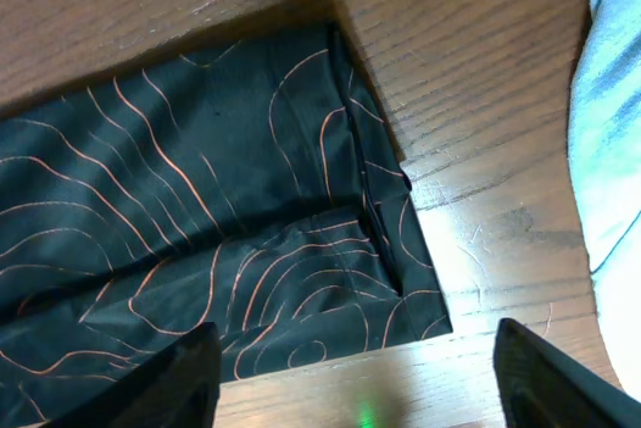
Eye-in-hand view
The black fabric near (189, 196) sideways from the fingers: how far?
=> left 73 millimetres
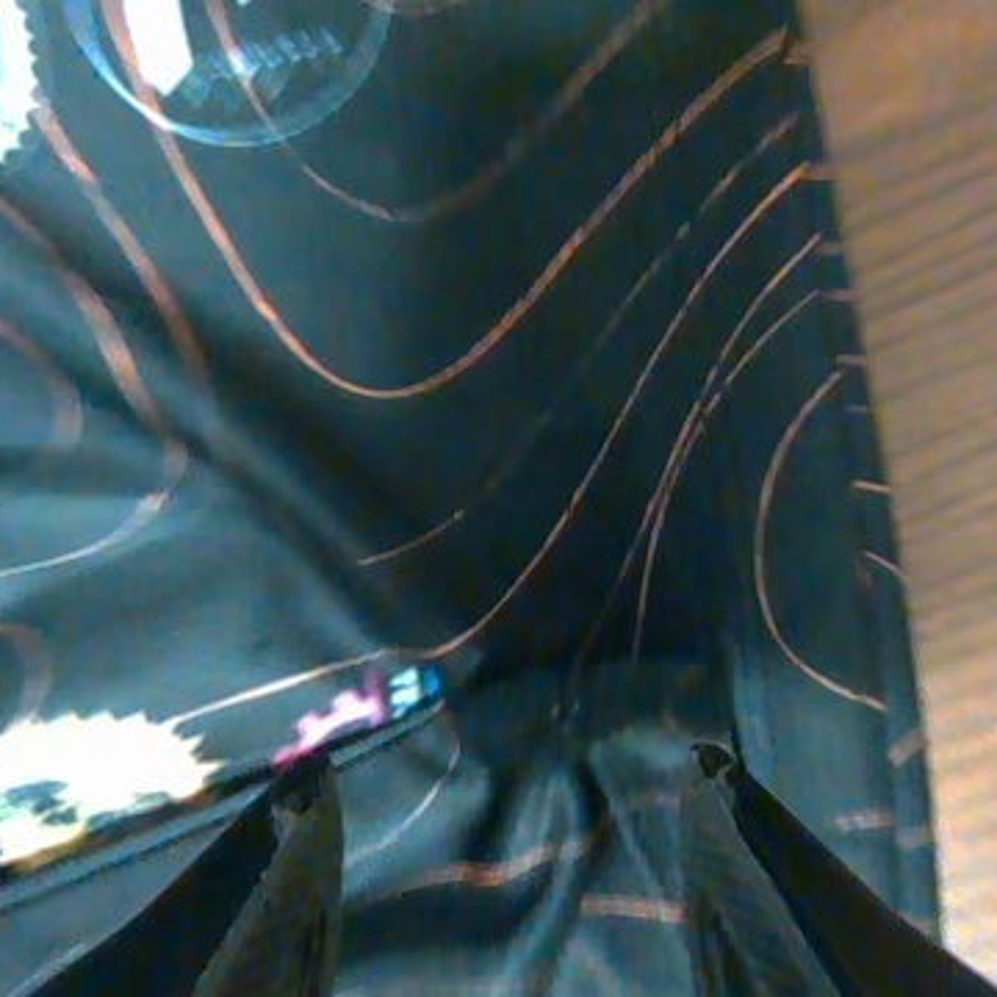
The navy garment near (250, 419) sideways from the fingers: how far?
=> left 35 millimetres
